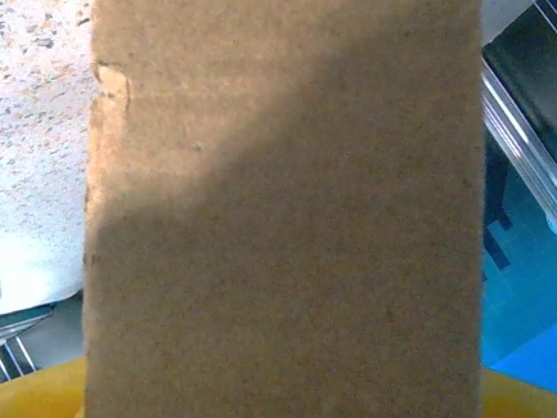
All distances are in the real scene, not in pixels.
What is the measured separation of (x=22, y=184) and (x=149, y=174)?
0.640 feet

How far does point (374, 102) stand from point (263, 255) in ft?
0.062

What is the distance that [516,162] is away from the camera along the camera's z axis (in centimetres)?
77.7

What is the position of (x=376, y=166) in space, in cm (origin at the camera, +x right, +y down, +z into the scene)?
(1.0, -0.4, 5.0)

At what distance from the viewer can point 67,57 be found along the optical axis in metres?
0.146

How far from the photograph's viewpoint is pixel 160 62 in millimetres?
49

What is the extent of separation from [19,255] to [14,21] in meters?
0.244

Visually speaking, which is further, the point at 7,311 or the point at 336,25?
the point at 7,311

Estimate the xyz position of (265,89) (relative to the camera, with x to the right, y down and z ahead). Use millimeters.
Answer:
(-1, -12, 50)

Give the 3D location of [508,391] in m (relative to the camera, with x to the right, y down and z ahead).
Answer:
(0.032, 0.025, 0.071)

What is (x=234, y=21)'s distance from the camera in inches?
1.93

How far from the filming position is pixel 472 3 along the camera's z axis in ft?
0.161

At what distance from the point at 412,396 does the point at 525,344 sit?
2.681 feet

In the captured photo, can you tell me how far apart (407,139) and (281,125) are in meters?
0.013

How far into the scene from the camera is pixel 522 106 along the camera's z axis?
29.44 inches

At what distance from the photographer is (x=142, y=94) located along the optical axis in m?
0.049

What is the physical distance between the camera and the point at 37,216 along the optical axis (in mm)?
273

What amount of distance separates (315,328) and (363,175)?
0.016m

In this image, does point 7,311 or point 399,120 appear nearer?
point 399,120

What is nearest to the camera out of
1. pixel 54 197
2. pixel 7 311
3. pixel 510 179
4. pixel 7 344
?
pixel 54 197

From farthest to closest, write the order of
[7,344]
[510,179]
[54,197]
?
[510,179] > [7,344] > [54,197]

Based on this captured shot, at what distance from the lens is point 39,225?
29.0 centimetres

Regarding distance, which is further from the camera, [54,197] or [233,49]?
[54,197]
